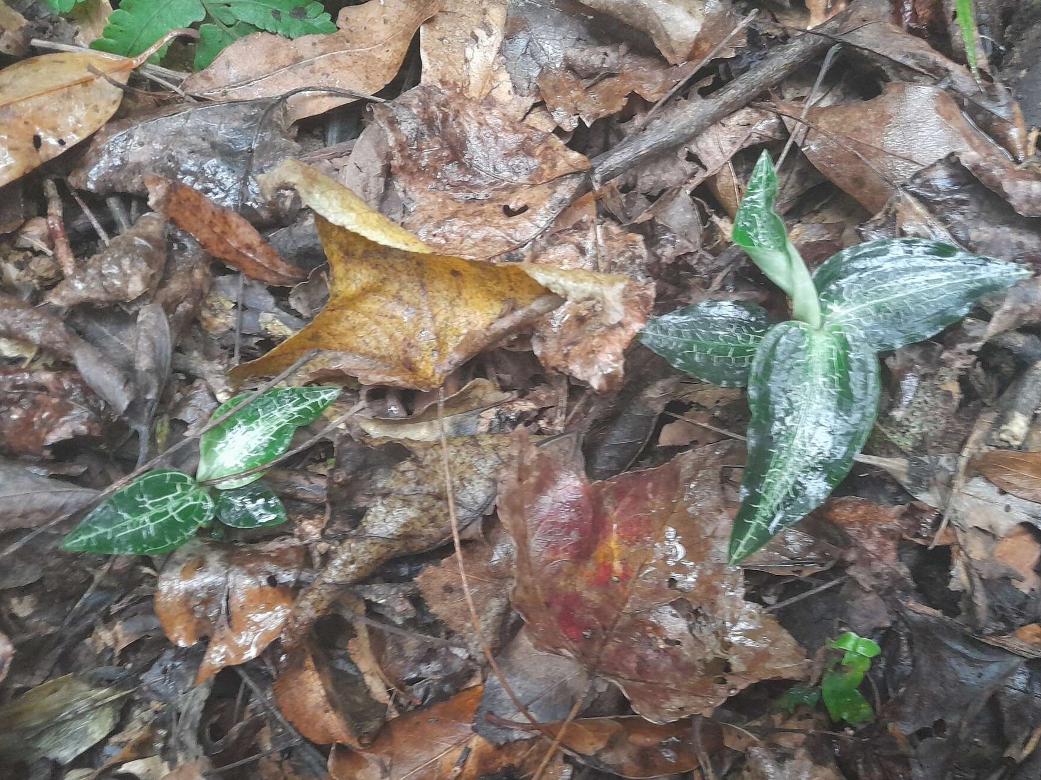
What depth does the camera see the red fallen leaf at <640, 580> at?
About 17.2 cm
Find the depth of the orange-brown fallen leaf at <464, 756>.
About 17.2 cm
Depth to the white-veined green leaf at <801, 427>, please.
About 16.3 cm
